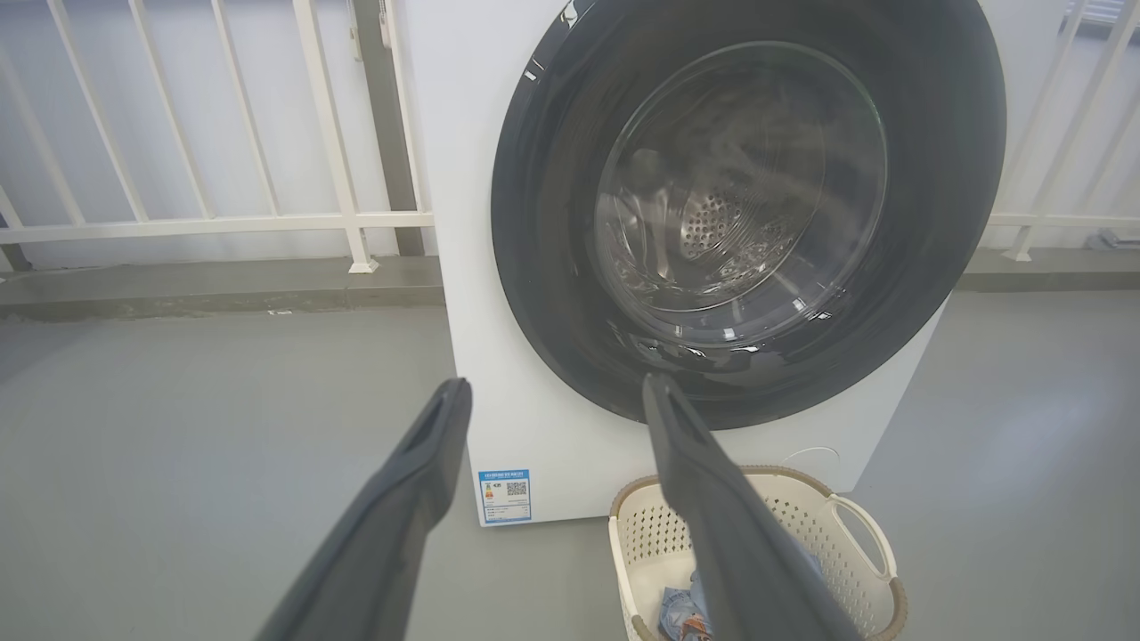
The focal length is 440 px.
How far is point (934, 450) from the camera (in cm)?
76.3
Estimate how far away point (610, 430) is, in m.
0.536
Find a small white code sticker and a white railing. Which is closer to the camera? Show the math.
Small white code sticker: at (504, 486), depth: about 56.0 cm
White railing: at (350, 219), depth: about 104.3 cm
Compare the depths: 56.0 < 104.3
Closer to the camera: small white code sticker
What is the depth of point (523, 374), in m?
0.482
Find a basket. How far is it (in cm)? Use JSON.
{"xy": [651, 544], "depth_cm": 57.5}
